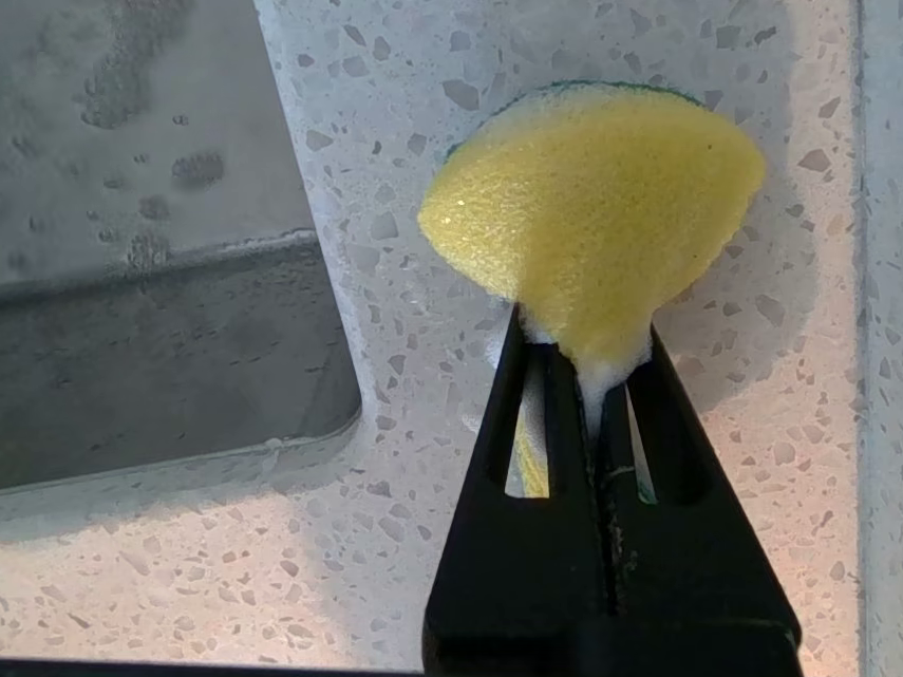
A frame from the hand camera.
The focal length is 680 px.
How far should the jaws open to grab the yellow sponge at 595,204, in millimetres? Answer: 40 mm
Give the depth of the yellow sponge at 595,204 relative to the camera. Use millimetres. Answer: 100 mm
